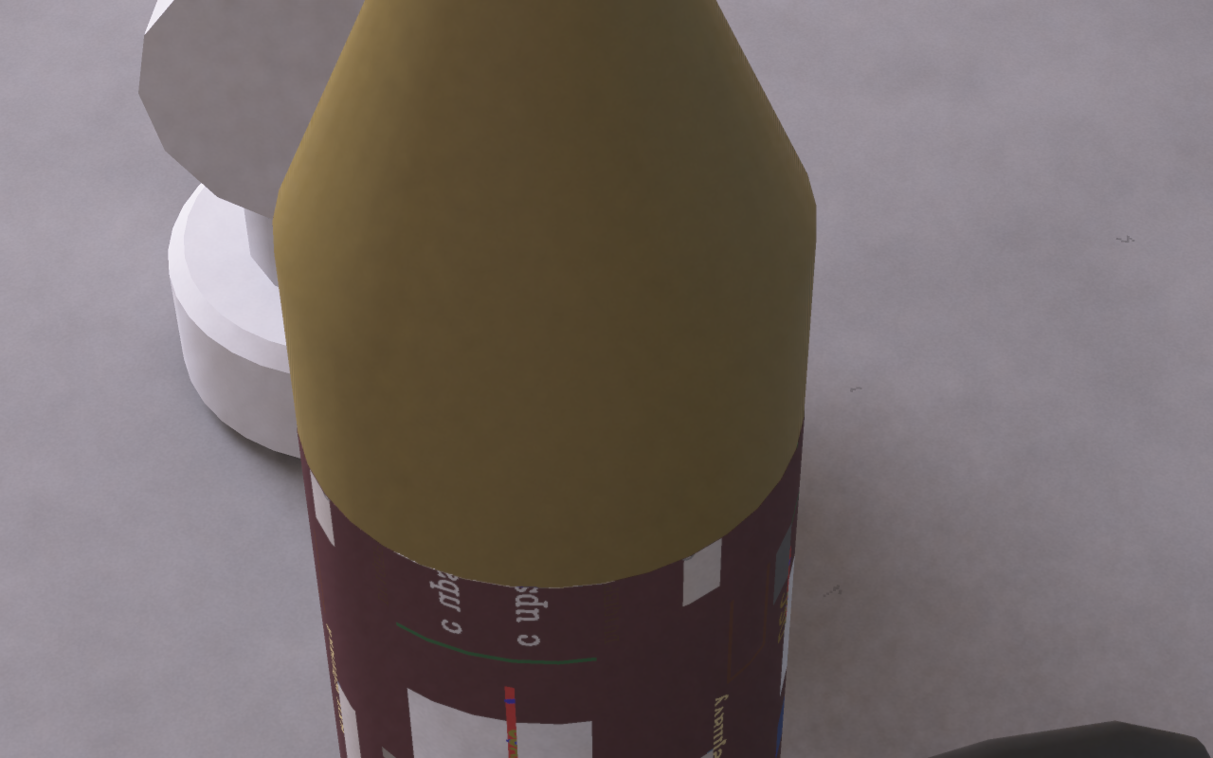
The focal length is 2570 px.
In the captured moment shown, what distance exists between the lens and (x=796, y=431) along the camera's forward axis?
37.3 cm

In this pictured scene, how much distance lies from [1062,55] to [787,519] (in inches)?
12.97

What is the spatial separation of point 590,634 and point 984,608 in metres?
0.201

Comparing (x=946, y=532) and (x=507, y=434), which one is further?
(x=946, y=532)

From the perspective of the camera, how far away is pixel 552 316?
12.90 inches

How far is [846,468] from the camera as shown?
0.577 m

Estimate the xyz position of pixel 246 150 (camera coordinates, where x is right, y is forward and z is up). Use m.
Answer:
(-0.073, 0.520, 0.046)

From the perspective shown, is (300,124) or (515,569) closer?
(515,569)

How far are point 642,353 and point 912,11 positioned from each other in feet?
1.257

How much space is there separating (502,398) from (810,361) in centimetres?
27.6

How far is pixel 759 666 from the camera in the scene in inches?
15.69

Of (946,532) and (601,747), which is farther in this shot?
(946,532)

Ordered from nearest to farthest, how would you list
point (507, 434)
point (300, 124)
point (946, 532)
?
point (507, 434) < point (300, 124) < point (946, 532)

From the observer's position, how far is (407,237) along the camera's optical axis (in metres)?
0.329

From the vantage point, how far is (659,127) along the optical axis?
1.061 ft

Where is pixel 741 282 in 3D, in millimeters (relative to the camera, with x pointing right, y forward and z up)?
(18, 338, 13)

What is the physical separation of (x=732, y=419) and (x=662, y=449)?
1.1 centimetres

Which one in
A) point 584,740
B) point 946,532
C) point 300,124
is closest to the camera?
point 584,740

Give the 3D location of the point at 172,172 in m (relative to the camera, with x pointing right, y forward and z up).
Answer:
(-0.110, 0.650, 0.052)

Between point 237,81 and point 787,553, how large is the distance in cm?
17.6

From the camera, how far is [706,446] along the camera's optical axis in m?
0.348

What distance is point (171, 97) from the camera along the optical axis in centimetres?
51.3

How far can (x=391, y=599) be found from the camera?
0.371 metres
